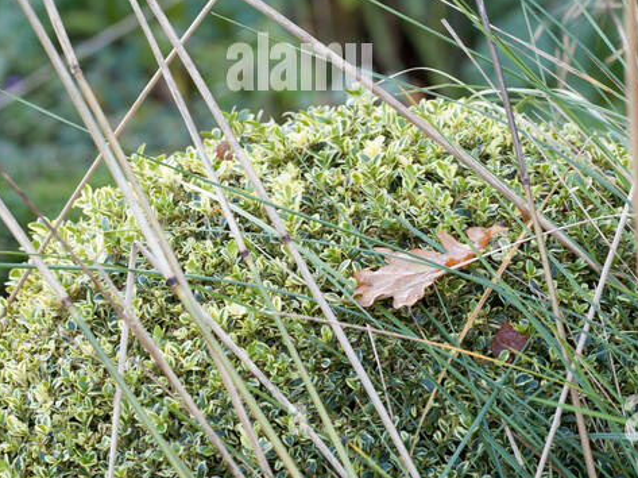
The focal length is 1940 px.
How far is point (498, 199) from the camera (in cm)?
123.4
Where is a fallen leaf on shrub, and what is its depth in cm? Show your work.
Position in the image: (421, 268)
Opposite edges: (354, 299), (505, 228)
Size in pixels = √((505 - 354)² + (299 - 228)²) = 167 px
Physical size ≈ 10.0 cm
Distance = focal length · physical size / size in pixels = 1940 · 10.0 / 167 = 116.2 cm
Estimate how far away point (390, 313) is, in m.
1.165
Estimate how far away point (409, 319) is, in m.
1.171
